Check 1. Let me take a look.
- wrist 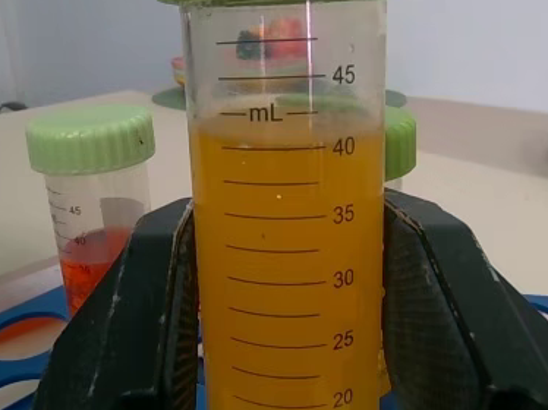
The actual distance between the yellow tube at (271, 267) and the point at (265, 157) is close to 1.5 cm.
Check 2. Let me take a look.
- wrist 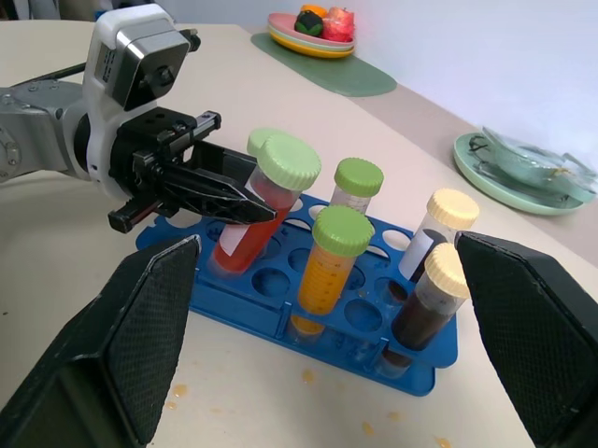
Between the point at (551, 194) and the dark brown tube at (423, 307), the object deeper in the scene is the point at (551, 194).
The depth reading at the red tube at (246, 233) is 23.0 cm.
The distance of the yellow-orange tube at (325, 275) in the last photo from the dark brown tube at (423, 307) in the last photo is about 6.4 cm.
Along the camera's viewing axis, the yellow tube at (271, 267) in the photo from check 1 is 8.0 cm out.
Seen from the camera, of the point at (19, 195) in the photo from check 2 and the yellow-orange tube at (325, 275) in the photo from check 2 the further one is the point at (19, 195) in the photo from check 2.
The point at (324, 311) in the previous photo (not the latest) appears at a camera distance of 8.2 cm.
